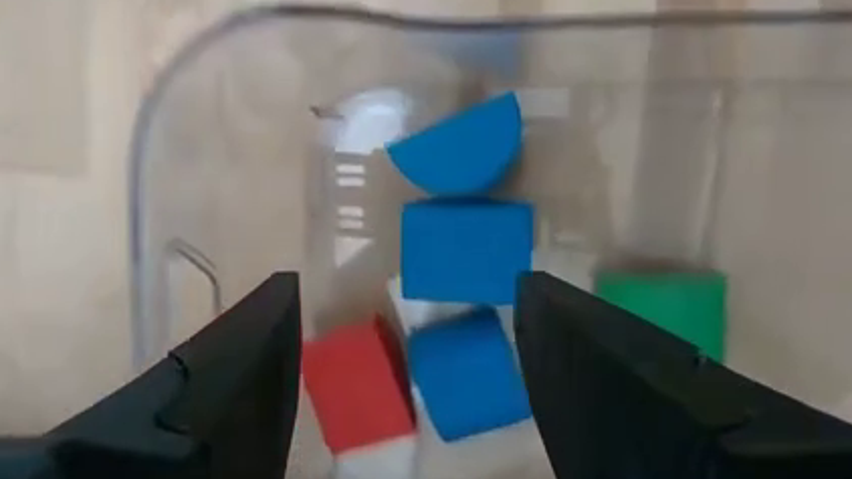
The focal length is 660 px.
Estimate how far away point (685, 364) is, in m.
0.071
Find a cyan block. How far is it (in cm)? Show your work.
Location: (467, 237)
Edges: (403, 248), (532, 254)
Apparent size = √((532 − 403)² + (254 − 248)²) = 129 px
Physical size ≈ 3.7 cm
Depth = focal length × physical size ÷ apparent size = 660 × 3.7 ÷ 129 = 18.9 cm
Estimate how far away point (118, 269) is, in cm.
23.8
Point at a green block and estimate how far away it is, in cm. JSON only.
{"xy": [679, 300], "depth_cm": 19.3}
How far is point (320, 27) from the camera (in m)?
0.218
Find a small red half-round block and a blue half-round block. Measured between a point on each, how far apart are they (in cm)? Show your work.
Small red half-round block: at (356, 366), depth ≈ 20.1 cm
Blue half-round block: at (453, 158), depth ≈ 18.3 cm
Gap in the image plane ≈ 6.8 cm
Depth gap = 20.1 − 18.3 = 1.8 cm
Straight-line distance = √(gap in the image plane² + depth gap²) = √(6.8² + 1.8²) = 7.0 cm
